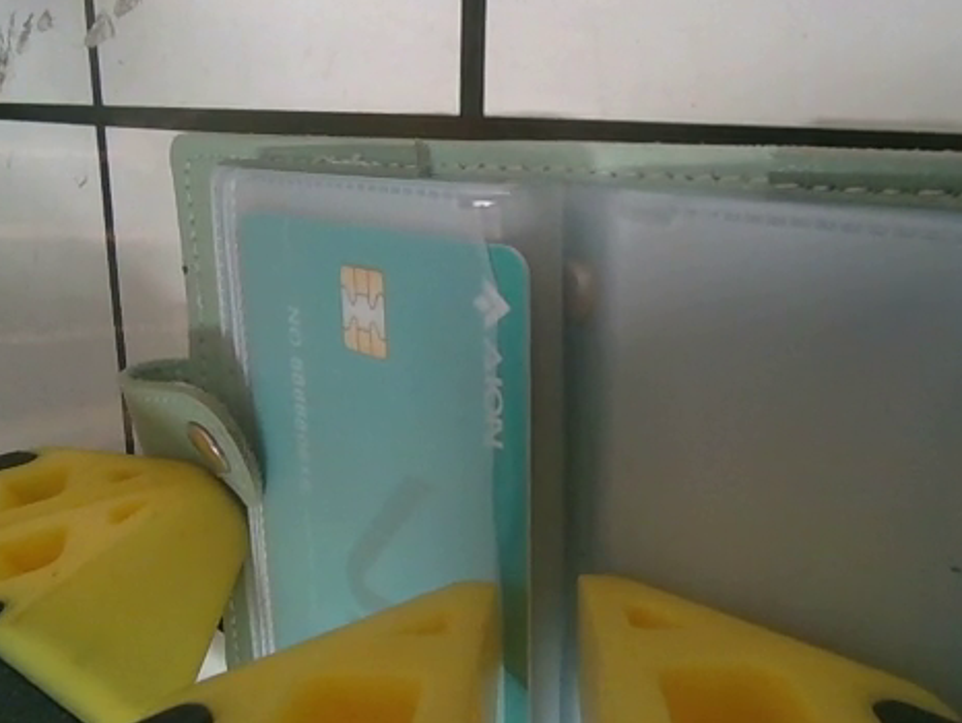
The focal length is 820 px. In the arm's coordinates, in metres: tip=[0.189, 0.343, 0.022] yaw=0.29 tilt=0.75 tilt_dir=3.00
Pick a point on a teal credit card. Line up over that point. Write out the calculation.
Teal credit card: at (389, 434)
Spot straight below the gripper: (539, 619)
Gap right in the image ≈ -0.022 m
Gap up in the image ≈ 0.018 m
Image right, in the arm's axes = (cos(yaw), sin(yaw)) = (cos(0.29), sin(0.29)) = (0.958, 0.286)
Image up, in the arm's axes = (-sin(yaw), cos(yaw)) = (-0.286, 0.958)
Move = gap right × image right + gap up × image up = -0.022 × (0.958, 0.286) + 0.018 × (-0.286, 0.958) = (-0.026, 0.011) m
Goal = tip + move = (0.189, 0.343) + (-0.026, 0.011) = (0.163, 0.354) m
Distance to move = √((-0.026)² + 0.011²) = 0.028 m
Lined up to begin with (within 0.02 m)? 0.028 ≥ 0.02, so no
